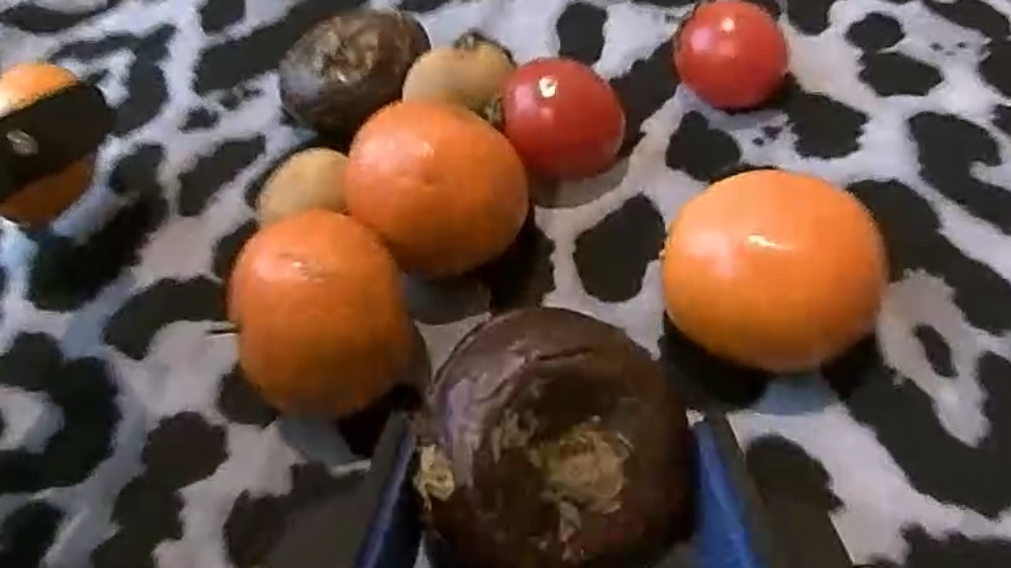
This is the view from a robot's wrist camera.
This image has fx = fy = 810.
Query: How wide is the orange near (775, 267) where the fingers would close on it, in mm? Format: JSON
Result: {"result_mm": 40}
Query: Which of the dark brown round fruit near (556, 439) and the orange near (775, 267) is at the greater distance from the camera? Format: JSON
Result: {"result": "orange"}
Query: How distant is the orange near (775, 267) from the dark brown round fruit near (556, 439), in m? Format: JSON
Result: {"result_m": 0.051}
